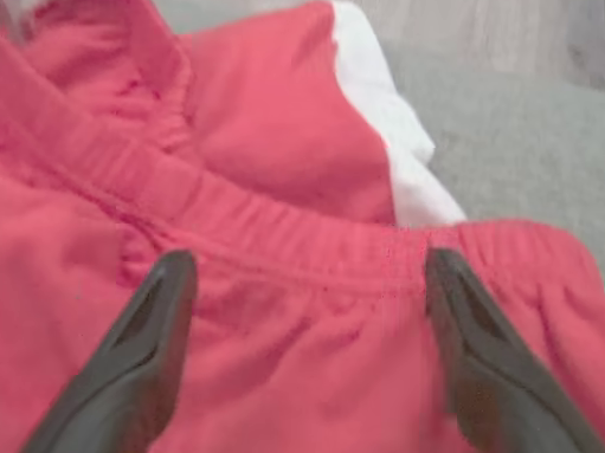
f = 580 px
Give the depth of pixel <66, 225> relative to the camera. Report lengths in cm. 13.3 centimetres
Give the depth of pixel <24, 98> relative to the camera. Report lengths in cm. 15.0 centimetres
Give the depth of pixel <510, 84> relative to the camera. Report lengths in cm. 21.0 centimetres
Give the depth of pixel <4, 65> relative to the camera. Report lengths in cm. 15.3 centimetres
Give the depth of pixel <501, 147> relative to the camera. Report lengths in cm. 18.3 centimetres
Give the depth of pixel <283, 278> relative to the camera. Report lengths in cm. 12.9 centimetres
